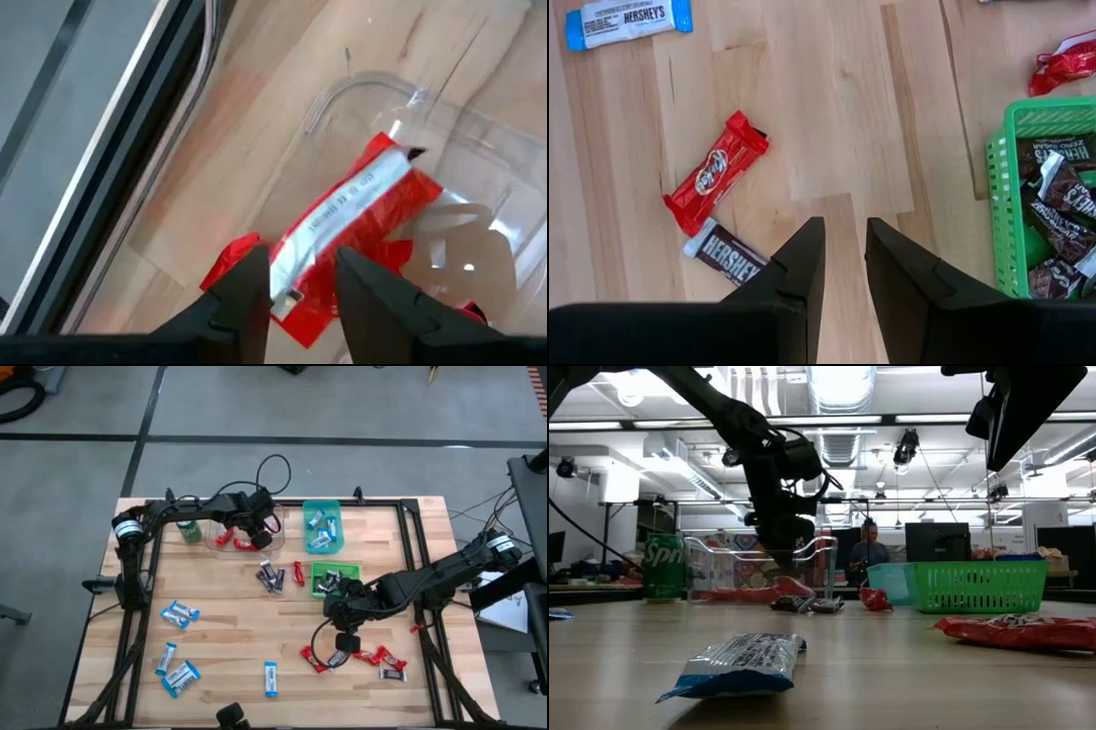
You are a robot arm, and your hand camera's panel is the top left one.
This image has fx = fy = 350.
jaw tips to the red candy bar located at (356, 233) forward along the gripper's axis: 0.015 meters
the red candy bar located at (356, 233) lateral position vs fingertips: 0.019 meters right
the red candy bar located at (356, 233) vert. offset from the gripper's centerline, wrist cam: 0.002 meters up
